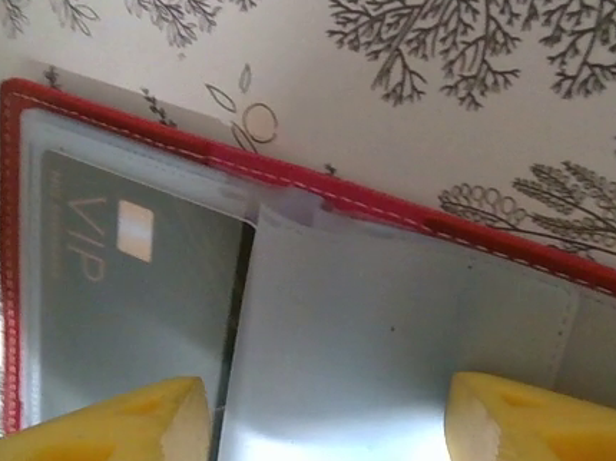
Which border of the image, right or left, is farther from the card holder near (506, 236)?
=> Left
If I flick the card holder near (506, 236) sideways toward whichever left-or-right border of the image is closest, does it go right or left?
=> Right
